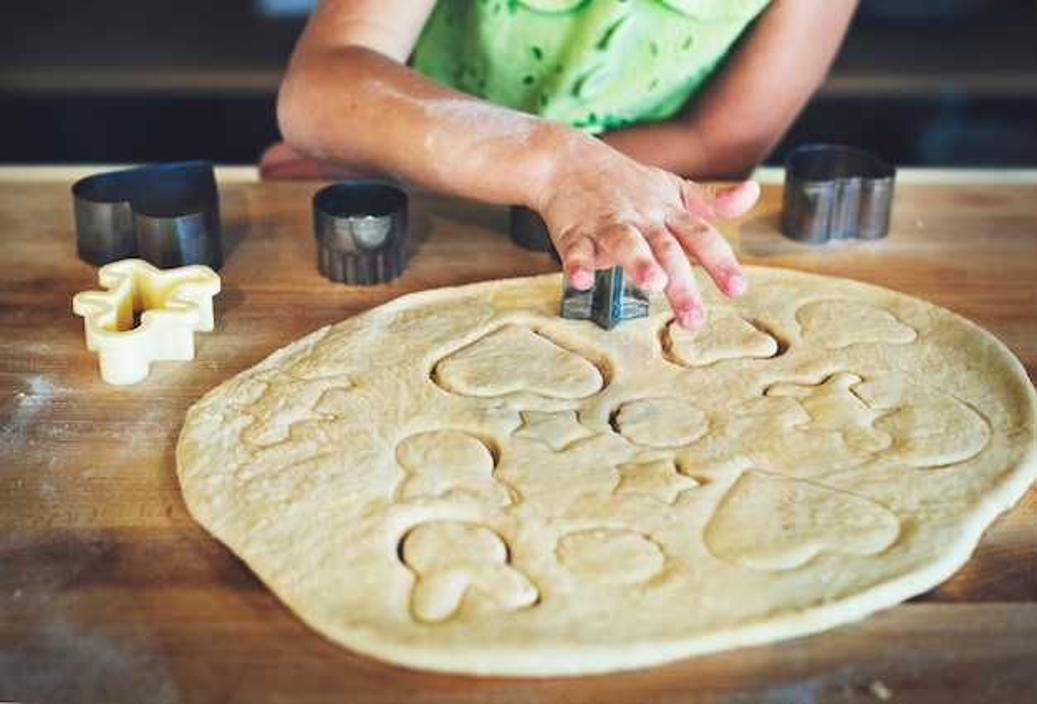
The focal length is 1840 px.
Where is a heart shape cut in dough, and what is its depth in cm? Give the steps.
Pixel: (794, 524)
Endpoints: (706, 525), (898, 524)
Size in pixels = √((898 - 706)² + (525 - 524)²) = 192 px
Actual size ≈ 8.2 cm
Depth = focal length × actual size / size in pixels = 1840 × 8.2 / 192 = 78.6 cm
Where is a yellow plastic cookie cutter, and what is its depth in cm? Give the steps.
Pixel: (146, 315)
Endpoints: (86, 345), (219, 279)
Size in pixels = √((219 - 86)² + (345 - 279)²) = 148 px
Actual size ≈ 7.4 cm
Depth = focal length × actual size / size in pixels = 1840 × 7.4 / 148 = 92.0 cm
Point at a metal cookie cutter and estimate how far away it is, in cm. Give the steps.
Pixel: (149, 216)
Endpoints: (77, 216), (219, 216)
Size in pixels = 219 - 77 = 142 px
Actual size ≈ 7.7 cm
Depth = focal length × actual size / size in pixels = 1840 × 7.7 / 142 = 99.8 cm
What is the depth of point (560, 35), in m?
1.098
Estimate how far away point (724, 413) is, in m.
0.864
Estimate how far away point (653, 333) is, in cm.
93.4
